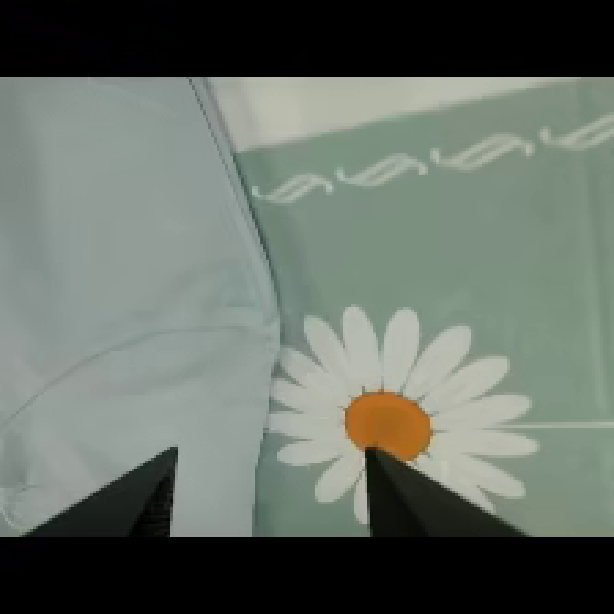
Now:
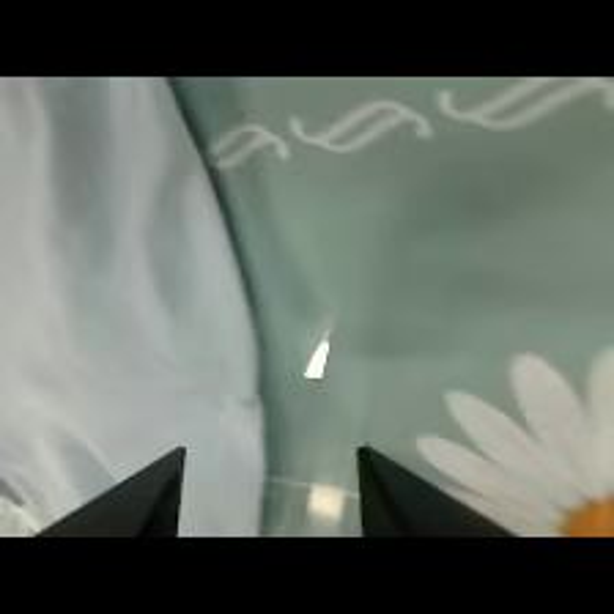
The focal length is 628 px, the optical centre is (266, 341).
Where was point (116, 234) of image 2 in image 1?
[68, 272]
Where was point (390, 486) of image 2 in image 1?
on the gripper
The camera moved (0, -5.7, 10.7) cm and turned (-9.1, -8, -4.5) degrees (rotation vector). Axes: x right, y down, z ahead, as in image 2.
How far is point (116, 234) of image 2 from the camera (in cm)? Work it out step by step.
In image 1: (68, 272)
Lens distortion: small
With the camera's turn undone = (68, 272) rotated by (9.1, 8, 4.5) degrees = (166, 160)
Shift in y = 160 − 234 = -74 px
Pixels from centre = 160 − 341 = -181 px
Depth = (focal length × move down − pixels from centre × move ahead) ÷ shift = (628 × (-5.7) − (-181) × 10.7) ÷ (-74) = (-3579.6 − (-1936.7)) ÷ (-74) = -1642.9 ÷ (-74) = 22.2 cm
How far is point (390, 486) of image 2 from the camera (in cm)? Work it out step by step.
In image 1: it moves with the camera, so can't triangulate
Depth ≈ 16.2 cm
